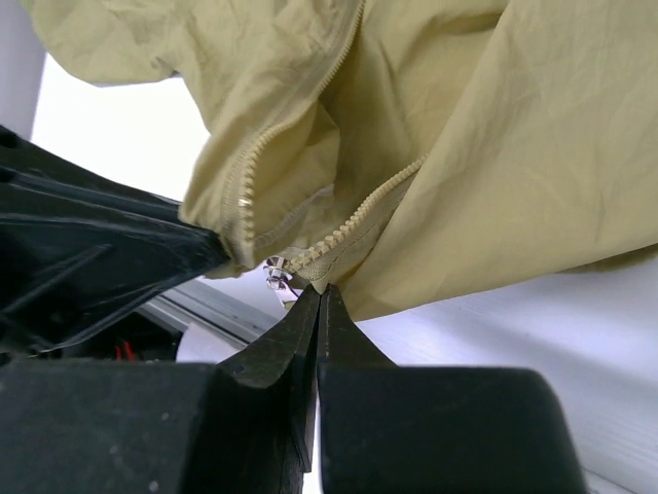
[INFO] the spot at pixel x=335, y=391 range from camera: 1.3 inches.
[INFO] the spot at pixel x=477, y=373 depth from viewpoint: 1.3 inches.
[INFO] the spot at pixel x=624, y=479 depth (from camera): 8.5 inches.
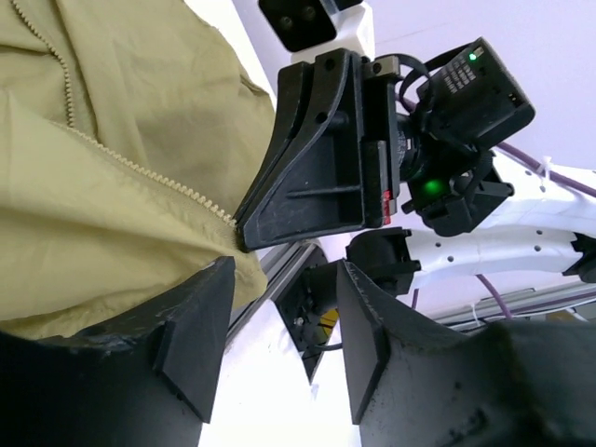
[INFO] the spot at pixel x=385, y=280 range from camera: 17.0 inches.
[INFO] the spot at pixel x=123, y=93 depth from viewpoint: 11.3 inches.
[INFO] the spot at pixel x=222, y=300 depth (from camera): 5.3 inches.
